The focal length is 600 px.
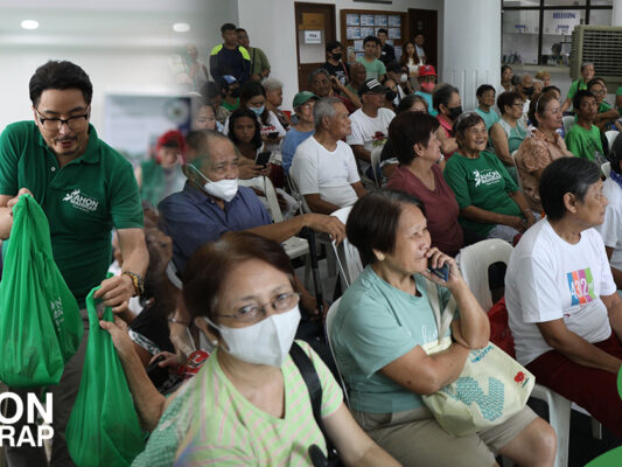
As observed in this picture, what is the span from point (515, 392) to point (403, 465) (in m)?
0.34

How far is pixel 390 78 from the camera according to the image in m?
6.40

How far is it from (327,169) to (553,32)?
27.7 ft

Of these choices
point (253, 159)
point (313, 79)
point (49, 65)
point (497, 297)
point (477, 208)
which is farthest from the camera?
point (313, 79)

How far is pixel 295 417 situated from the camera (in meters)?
1.15

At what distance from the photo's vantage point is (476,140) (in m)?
3.03

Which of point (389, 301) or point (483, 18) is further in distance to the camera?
point (483, 18)

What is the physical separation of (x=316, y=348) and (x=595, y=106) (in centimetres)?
337

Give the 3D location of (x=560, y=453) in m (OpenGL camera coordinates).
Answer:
(0.72, -0.63, -1.70)

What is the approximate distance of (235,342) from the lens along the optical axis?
1.10 meters

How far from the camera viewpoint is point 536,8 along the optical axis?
33.2 ft

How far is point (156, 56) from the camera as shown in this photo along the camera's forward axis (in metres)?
1.09

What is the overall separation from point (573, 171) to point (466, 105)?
13.8ft

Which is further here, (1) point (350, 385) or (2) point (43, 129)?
(1) point (350, 385)

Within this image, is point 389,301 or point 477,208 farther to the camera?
point 477,208

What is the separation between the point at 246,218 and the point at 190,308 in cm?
88

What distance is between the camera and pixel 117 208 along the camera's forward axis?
4.90 feet

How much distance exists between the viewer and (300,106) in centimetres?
419

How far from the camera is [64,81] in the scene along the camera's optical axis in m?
1.15

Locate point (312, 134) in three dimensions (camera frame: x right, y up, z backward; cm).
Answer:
(1, 61, -368)

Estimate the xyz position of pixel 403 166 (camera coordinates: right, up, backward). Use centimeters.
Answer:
(43, 31, -274)

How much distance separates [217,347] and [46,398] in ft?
1.66

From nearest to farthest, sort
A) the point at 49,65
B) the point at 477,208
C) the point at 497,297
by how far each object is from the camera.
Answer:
the point at 49,65, the point at 497,297, the point at 477,208
